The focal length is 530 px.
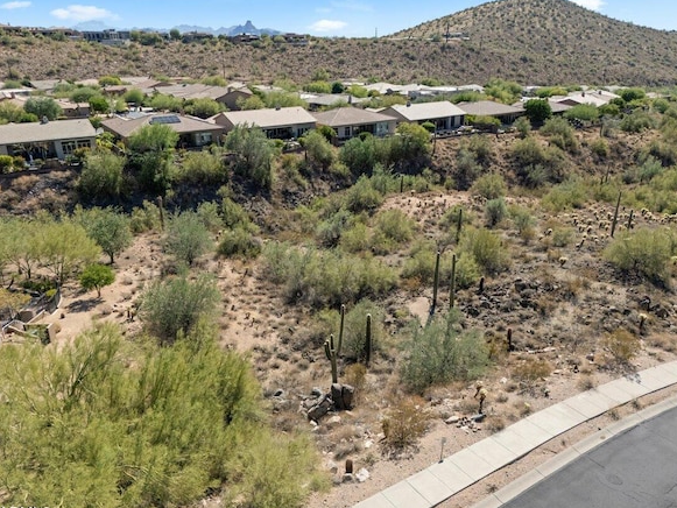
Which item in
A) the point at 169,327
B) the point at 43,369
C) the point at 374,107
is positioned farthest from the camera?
the point at 374,107

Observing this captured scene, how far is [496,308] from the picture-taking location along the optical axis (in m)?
26.7

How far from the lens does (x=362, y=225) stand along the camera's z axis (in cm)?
3775

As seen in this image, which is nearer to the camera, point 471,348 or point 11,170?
point 471,348

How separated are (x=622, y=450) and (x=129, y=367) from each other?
583 inches

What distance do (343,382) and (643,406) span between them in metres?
10.5

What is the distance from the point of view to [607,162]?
59.8 meters

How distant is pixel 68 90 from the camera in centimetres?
7083

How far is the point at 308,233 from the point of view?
135 ft

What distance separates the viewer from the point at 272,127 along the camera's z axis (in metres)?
52.7

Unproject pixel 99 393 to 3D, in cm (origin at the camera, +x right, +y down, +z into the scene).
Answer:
(-595, 347, 1302)

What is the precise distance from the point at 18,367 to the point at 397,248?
85.9 ft

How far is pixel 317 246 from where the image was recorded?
122ft

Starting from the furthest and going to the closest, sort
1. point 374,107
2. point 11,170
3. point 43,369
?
point 374,107 > point 11,170 > point 43,369

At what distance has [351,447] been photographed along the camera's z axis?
16208 mm

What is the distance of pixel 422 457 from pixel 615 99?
74.7 m

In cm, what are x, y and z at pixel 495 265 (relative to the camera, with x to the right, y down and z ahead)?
(913, 64, 3088)

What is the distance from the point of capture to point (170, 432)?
12.5 m

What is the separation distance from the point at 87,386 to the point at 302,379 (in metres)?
10.2

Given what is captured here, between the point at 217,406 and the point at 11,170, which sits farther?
the point at 11,170

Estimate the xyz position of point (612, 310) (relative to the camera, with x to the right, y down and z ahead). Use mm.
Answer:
(12730, 2630, 24817)

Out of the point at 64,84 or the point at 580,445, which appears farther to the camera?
the point at 64,84

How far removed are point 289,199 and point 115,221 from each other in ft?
59.3
